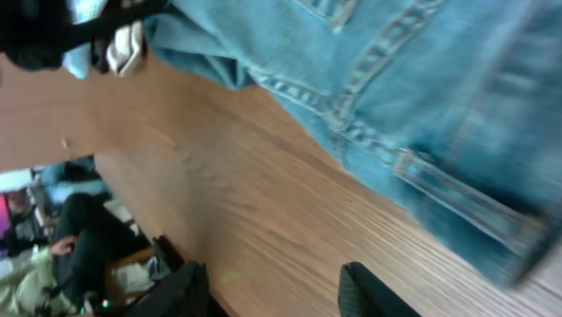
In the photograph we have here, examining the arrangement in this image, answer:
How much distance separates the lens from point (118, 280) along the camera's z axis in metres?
1.90

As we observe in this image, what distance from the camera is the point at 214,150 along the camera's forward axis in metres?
0.41

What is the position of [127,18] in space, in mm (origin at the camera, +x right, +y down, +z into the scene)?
(-98, -89, 213)

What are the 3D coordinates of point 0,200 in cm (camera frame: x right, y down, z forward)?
(-239.6, 35.6, 283.4)

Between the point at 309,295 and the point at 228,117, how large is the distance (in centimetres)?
20.1

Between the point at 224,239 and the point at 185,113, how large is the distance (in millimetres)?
171

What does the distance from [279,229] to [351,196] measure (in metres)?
0.10

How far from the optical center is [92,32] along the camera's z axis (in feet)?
0.66

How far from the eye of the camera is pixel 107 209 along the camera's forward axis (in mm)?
2241

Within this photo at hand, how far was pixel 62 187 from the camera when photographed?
9.141ft

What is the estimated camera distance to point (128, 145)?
25.10 inches

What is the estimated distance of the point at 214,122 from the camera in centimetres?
39.6

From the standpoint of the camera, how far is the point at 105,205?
7.428 ft

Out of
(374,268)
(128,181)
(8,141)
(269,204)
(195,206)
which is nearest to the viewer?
(374,268)

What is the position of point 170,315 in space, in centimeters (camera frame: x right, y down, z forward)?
(-2.2, 3.1, 6.8)

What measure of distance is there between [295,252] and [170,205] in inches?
11.35

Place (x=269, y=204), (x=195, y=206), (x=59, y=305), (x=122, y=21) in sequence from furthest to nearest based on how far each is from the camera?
(x=59, y=305) → (x=195, y=206) → (x=269, y=204) → (x=122, y=21)

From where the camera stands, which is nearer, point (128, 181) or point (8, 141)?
point (128, 181)

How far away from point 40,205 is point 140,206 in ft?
8.90

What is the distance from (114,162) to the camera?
0.73 m

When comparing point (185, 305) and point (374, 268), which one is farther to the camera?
point (374, 268)

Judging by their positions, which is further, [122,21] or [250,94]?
[250,94]

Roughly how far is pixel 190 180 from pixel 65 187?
2.86 meters
